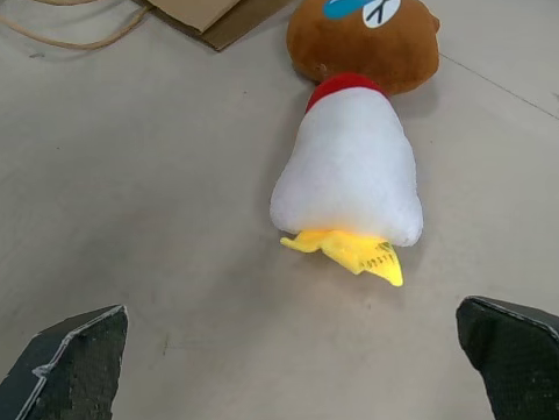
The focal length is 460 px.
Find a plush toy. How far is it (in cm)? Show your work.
Location: (371, 33)
Endpoints: (290, 23), (437, 52)
Size in pixels = sqrt((437 - 290)^2 + (52 - 23)^2) = 150 px
Physical size: about 9.1 cm
Depth = focal length * physical size / size in pixels = 460 * 9.1 / 150 = 27.9 cm
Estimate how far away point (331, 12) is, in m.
0.27
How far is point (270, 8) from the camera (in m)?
0.33
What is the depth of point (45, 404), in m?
0.07
